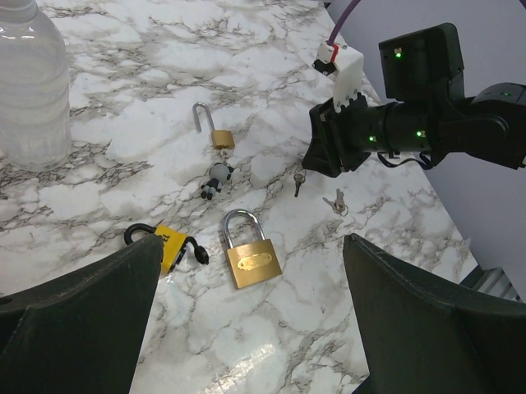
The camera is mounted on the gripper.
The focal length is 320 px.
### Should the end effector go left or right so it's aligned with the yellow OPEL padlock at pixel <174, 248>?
Left

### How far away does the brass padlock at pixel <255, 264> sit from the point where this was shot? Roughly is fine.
About 0.41 m

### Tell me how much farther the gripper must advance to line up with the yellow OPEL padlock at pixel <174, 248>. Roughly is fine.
About 0.11 m

